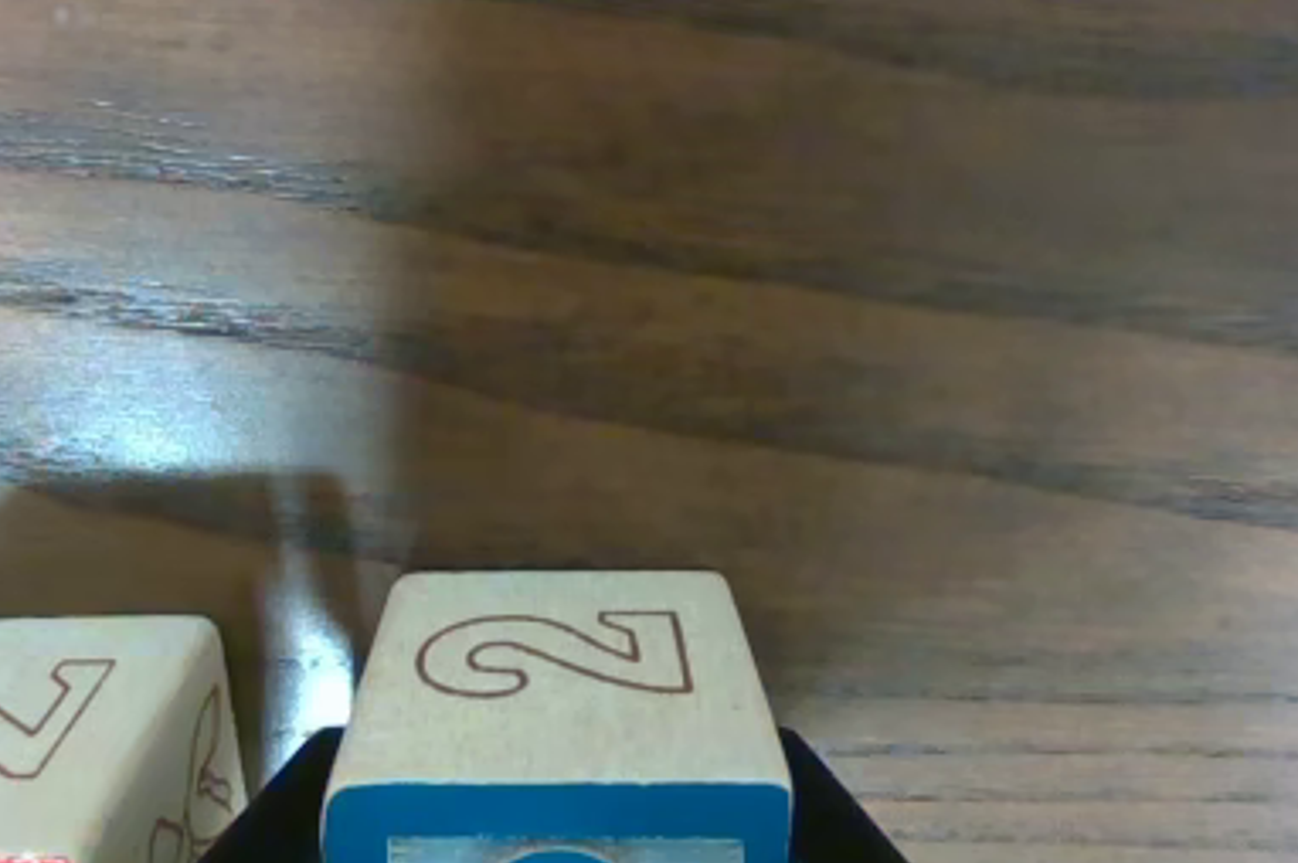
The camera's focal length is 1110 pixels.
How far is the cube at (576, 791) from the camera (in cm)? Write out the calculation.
True size ~ 2.9 cm
Edges: (327, 791), (790, 791)
Size in the image = 790 - 327 = 463 px
Depth = focal length * true size / size in the image = 1110 * 2.9 / 463 = 7.0 cm
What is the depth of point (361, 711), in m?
0.08
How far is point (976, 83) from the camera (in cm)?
8.5
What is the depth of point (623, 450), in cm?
9.5
